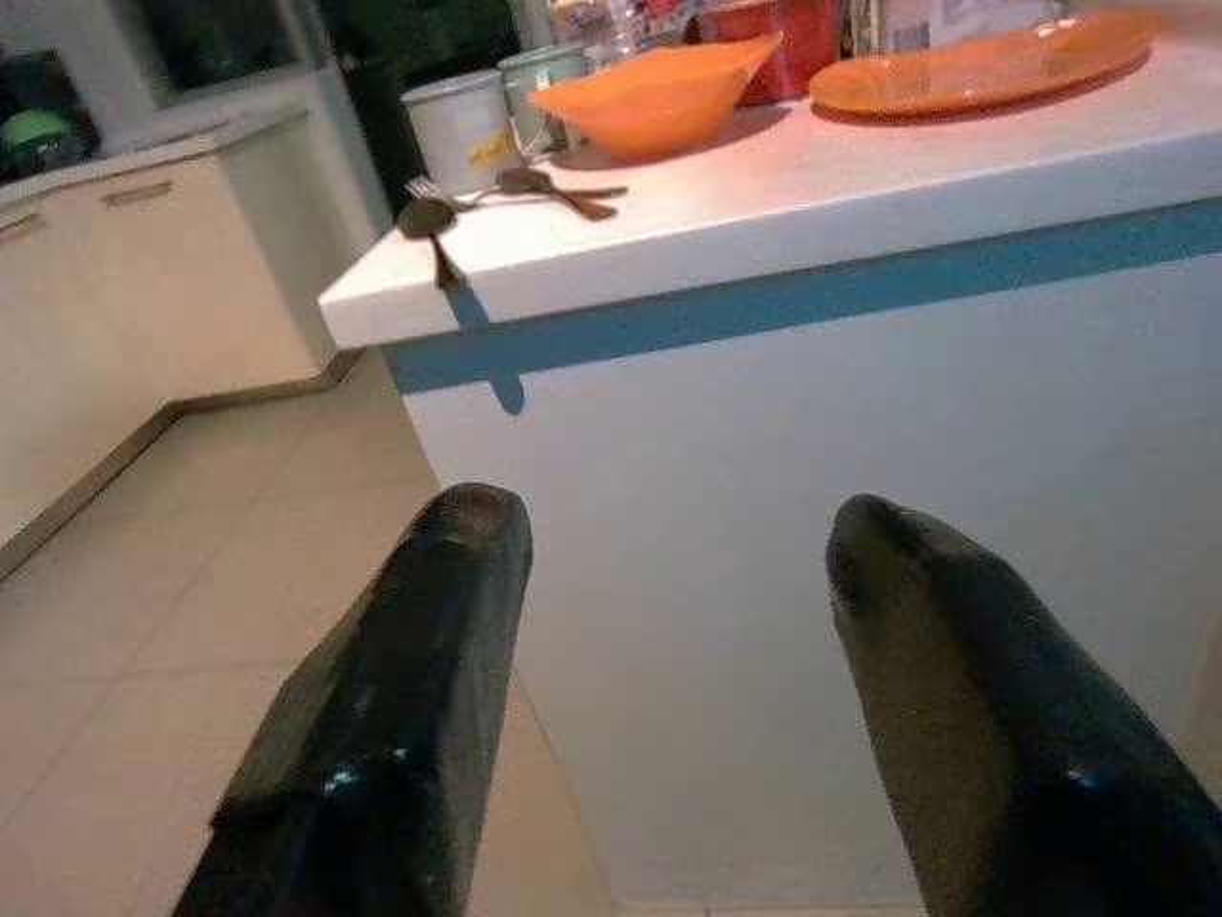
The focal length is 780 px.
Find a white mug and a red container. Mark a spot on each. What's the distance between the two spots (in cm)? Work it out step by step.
White mug: pixel (457, 127), depth ≈ 59.2 cm
Red container: pixel (806, 54), depth ≈ 63.9 cm
Gap across the image ≈ 29.0 cm
Depth gap = 63.9 - 59.2 = 4.7 cm
Straight-line distance = √(gap across the image² + depth gap²) = √(29.0² + 4.7²) = 29.4 cm
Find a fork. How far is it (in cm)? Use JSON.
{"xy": [457, 201], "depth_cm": 57.6}
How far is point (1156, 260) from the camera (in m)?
0.412
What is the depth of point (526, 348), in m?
0.476
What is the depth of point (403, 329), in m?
0.458
